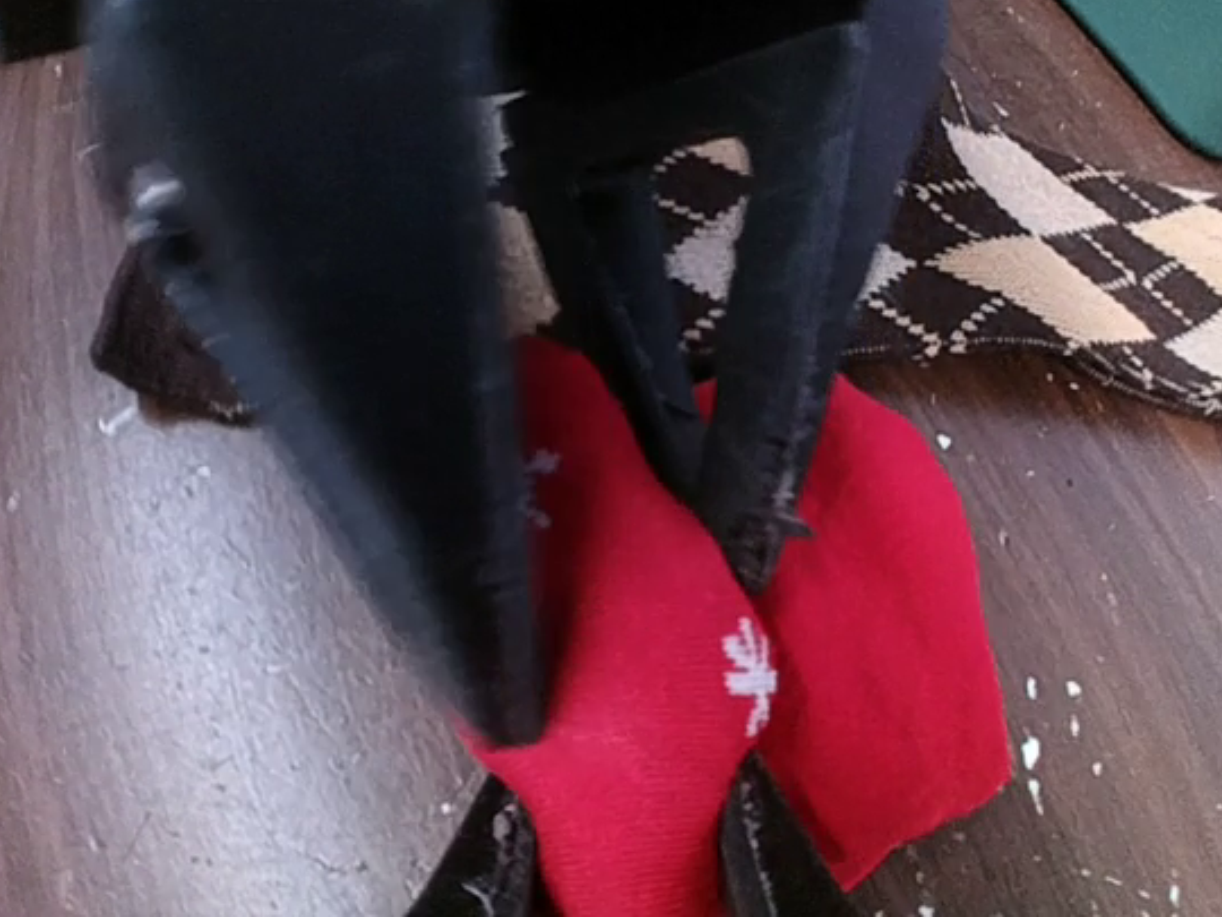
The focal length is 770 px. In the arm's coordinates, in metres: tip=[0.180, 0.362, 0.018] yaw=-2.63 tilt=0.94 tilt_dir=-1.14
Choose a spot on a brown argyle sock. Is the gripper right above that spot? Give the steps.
Brown argyle sock: pixel (1062, 261)
Going straight down, the gripper lands at: (631, 781)
Error right in the picture ≈ 0.101 m
Error up in the picture ≈ 0.099 m
Picture right, in the arm's axes = (cos(yaw), sin(yaw)) = (cos(-2.63), sin(-2.63)) = (-0.872, -0.490)
Picture up, in the arm's axes = (-sin(yaw), cos(yaw)) = (0.490, -0.872)
Move = error right * picture right + error up * picture up = 0.101 * (-0.872, -0.490) + 0.099 * (0.490, -0.872) = (-0.040, -0.136) m
Target = tip + move = (0.180, 0.362) + (-0.040, -0.136) = (0.140, 0.226) m
Distance to move = sqrt((-0.040)^2 + (-0.136)^2) = 0.142 m
Lined up (within 0.02 m)? 0.142 >= 0.02, so no
